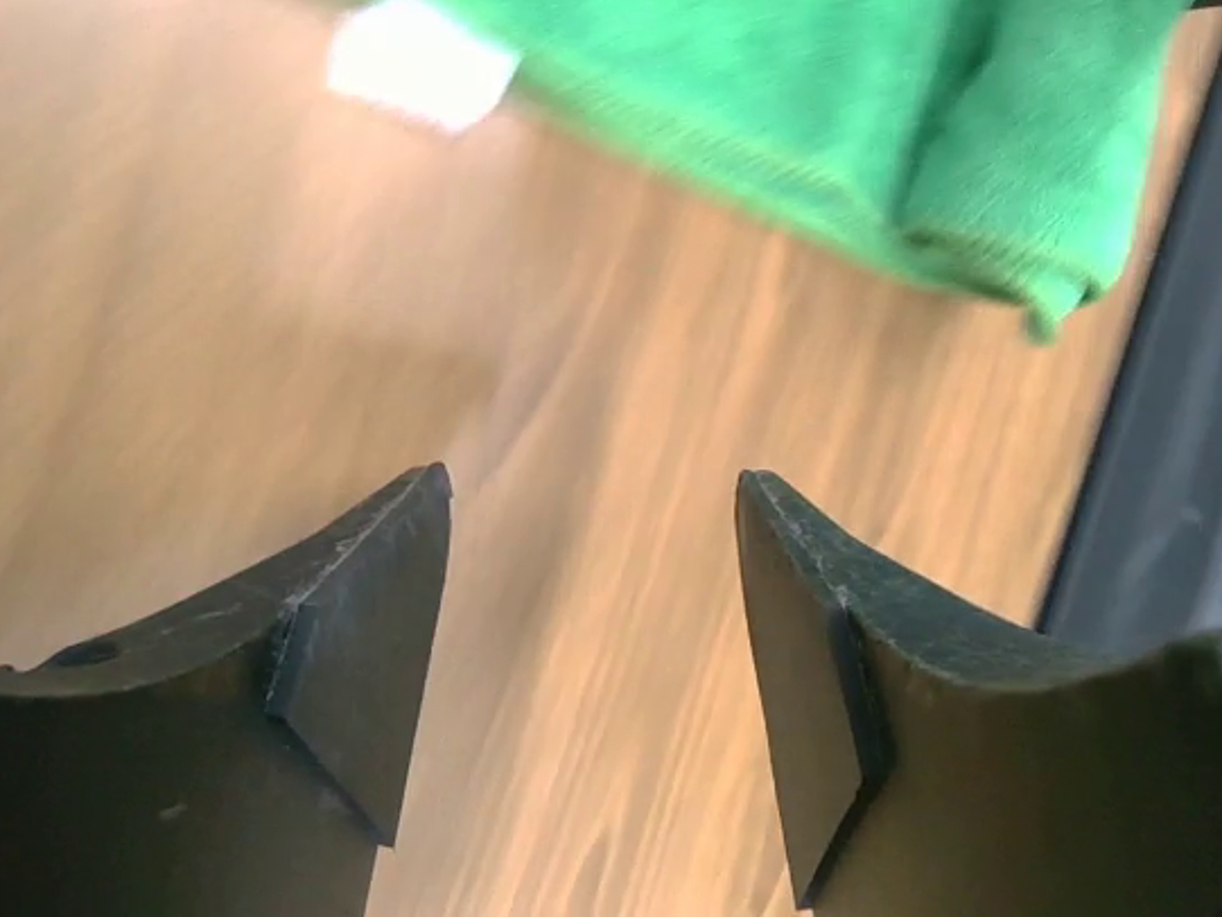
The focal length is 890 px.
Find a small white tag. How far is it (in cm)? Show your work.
Position in the image: (403, 57)
Opposite edges: (339, 29), (505, 89)
Span in pixels = √((505 - 339)² + (89 - 29)²) = 177 px
Actual span ≈ 3.3 cm
Depth = focal length × actual span / span in pixels = 890 × 3.3 / 177 = 16.6 cm
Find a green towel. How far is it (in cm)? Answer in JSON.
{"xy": [843, 30], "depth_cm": 21.5}
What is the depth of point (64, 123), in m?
0.137
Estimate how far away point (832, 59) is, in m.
0.214
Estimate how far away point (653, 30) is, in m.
0.187
